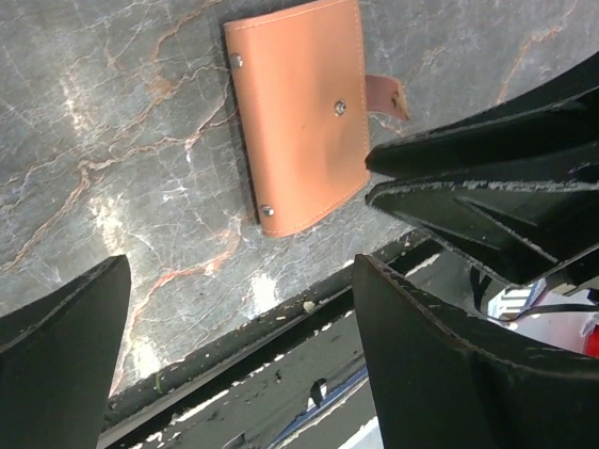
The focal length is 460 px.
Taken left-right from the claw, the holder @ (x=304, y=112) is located 30 mm to the right.
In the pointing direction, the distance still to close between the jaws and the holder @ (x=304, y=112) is 95 mm.
